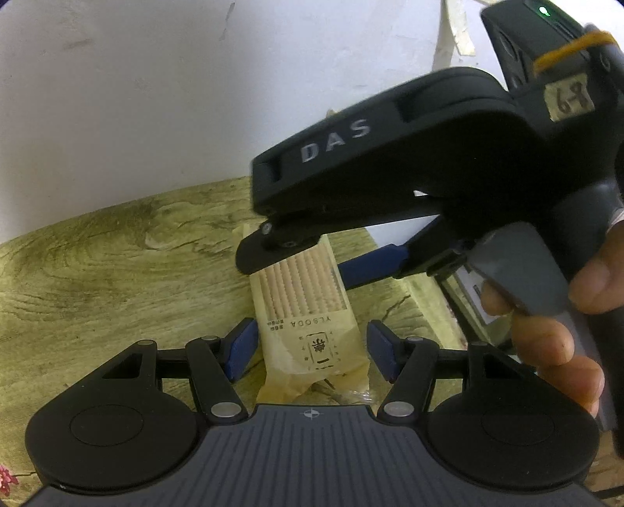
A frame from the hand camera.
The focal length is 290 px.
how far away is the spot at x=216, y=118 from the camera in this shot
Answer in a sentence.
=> It's 16.6 cm away.
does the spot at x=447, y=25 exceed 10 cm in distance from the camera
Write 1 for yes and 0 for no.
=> 1
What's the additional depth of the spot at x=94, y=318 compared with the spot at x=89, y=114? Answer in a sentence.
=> It's 5.4 cm farther away.
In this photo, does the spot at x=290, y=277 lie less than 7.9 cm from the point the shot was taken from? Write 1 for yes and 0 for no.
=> 0
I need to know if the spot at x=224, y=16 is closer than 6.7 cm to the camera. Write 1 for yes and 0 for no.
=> 0
